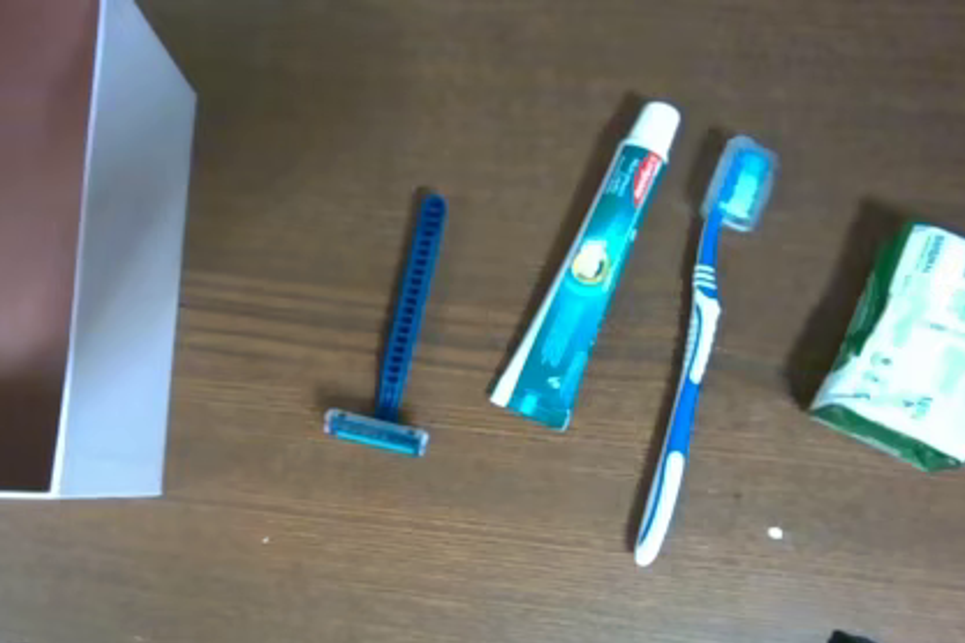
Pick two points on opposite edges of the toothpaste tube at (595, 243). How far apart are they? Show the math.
Physical size: about 14.6 cm
Edge pixels: (527, 415), (653, 101)
Apparent size = sqrt((653 - 527)^2 + (415 - 101)^2) = 338 px
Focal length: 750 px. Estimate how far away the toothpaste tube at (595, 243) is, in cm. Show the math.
Depth = focal length * physical size / apparent size = 750 * 14.6 / 338 = 32.4 cm
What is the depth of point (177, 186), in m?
0.339
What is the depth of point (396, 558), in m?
0.331
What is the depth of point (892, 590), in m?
0.316
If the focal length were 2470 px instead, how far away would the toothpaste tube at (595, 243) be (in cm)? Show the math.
Depth = focal length * physical size / apparent size = 2470 * 14.6 / 338 = 106.7 cm
